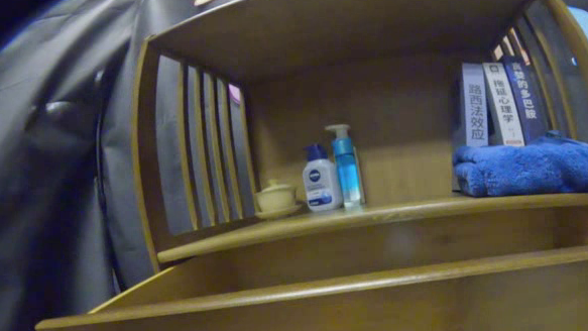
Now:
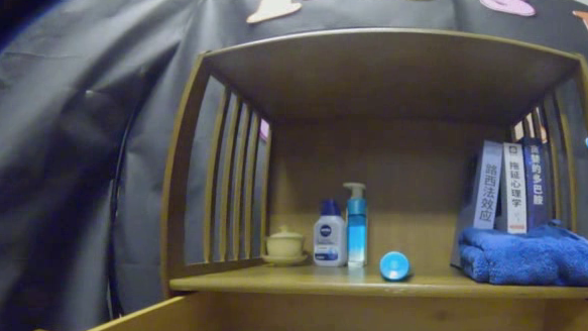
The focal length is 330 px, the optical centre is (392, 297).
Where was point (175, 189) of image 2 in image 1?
[146, 166]
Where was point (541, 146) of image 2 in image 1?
[524, 65]
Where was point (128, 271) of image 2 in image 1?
[130, 258]
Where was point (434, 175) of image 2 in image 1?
[418, 107]
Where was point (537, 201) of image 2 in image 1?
[529, 115]
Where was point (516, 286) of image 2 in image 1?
[518, 195]
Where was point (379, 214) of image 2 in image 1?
[369, 152]
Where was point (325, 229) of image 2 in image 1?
[314, 174]
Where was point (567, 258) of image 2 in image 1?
[569, 162]
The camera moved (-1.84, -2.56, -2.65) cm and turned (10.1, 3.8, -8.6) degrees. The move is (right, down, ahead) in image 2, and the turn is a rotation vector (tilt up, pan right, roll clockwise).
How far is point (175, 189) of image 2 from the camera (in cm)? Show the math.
Same point in image 1: (146, 166)
Lens distortion: too large to triangulate
Depth ~ 32.8 cm
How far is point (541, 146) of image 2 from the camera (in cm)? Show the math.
Same point in image 1: (524, 65)
Lens distortion: too large to triangulate
Depth ~ 47.3 cm
